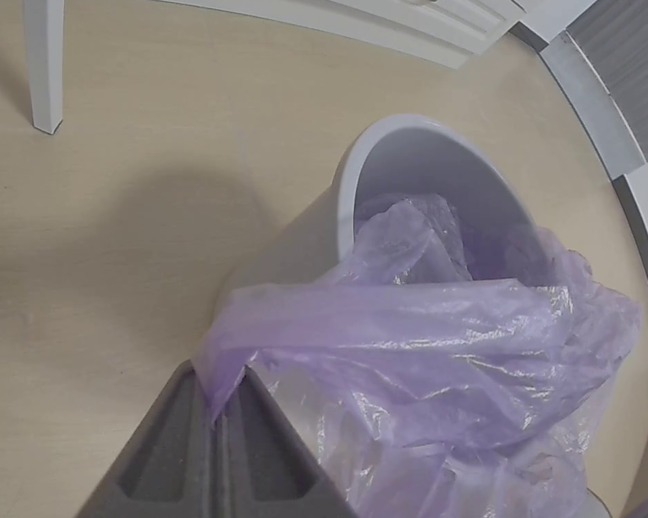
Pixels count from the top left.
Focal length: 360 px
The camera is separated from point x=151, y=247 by 336 mm.
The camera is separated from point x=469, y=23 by 756 mm.
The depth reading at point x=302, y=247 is 192 mm.
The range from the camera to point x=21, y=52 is 280 mm.
